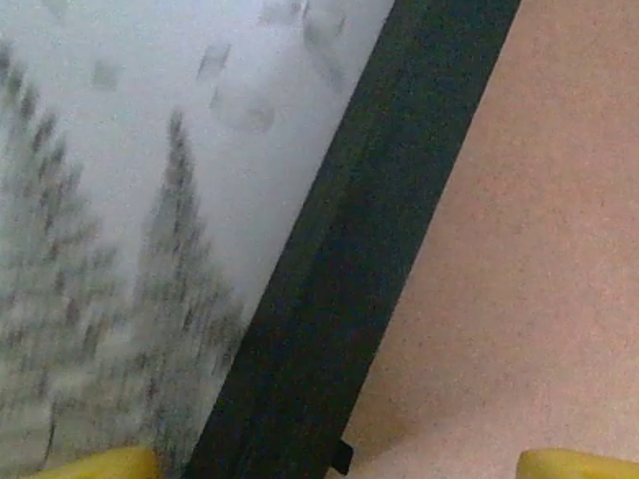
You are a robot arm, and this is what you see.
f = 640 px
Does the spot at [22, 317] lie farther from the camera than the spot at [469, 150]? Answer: No
